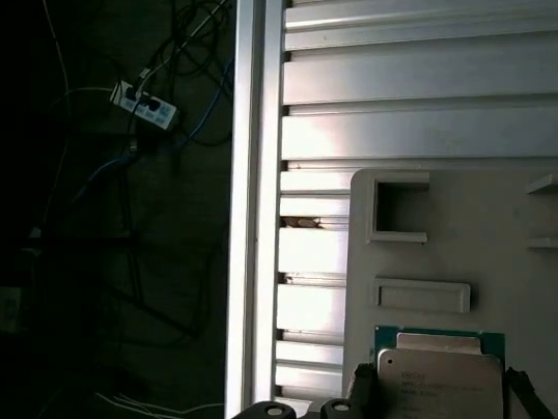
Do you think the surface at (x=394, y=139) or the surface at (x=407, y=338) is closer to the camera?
The closer one is the surface at (x=407, y=338).
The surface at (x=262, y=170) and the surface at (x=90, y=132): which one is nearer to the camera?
The surface at (x=262, y=170) is closest.
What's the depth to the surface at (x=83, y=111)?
119.9 centimetres, roughly.
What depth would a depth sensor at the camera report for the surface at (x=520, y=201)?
I'd say 24.4 centimetres.
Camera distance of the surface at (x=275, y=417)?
Roughly 11.1 centimetres.
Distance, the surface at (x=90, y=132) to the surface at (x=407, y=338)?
Around 121.1 centimetres.
